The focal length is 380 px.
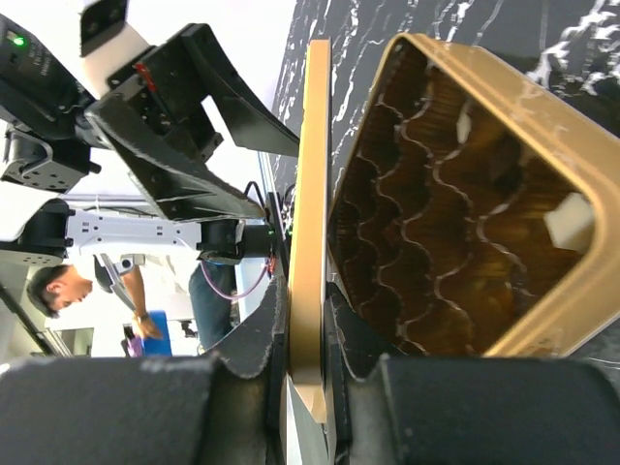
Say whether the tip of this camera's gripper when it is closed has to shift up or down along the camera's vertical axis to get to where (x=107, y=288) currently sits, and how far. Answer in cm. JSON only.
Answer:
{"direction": "down", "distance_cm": 10.0}

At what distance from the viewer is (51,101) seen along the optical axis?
0.928 ft

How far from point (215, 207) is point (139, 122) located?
7.4cm

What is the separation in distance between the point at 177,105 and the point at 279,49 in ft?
1.593

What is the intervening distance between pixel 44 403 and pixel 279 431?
46 mm

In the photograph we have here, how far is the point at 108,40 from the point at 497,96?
0.244 m

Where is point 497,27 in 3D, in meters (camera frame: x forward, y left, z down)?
(0.228, -0.111, -0.127)

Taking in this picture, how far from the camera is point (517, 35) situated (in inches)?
8.41

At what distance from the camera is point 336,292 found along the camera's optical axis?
0.125m

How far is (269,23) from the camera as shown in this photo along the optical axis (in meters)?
0.683

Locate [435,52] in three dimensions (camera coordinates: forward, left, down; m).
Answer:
(0.198, -0.064, -0.097)

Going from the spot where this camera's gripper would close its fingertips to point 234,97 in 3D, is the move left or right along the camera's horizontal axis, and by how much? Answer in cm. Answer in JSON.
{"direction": "left", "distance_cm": 5.9}

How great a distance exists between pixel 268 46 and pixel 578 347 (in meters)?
0.714

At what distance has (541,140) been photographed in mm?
130

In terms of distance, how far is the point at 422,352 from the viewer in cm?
22.8

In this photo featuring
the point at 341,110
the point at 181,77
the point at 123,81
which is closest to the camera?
the point at 123,81

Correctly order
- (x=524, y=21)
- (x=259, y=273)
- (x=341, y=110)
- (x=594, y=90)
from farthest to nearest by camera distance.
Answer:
(x=259, y=273), (x=341, y=110), (x=524, y=21), (x=594, y=90)

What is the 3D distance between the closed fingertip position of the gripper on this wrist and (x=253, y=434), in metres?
0.091

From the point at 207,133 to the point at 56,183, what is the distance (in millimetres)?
164

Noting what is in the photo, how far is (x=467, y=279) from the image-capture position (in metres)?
0.210

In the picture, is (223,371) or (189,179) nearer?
(223,371)

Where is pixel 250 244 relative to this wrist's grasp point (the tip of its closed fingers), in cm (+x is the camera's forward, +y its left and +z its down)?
(54.4, 11.4, -0.5)

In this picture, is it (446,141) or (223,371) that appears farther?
(446,141)

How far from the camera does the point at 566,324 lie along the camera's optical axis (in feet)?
0.502

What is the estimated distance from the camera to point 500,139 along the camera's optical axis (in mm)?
189

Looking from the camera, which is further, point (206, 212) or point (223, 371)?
point (206, 212)

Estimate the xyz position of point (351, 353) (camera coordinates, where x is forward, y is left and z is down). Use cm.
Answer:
(7.7, -0.8, 2.4)
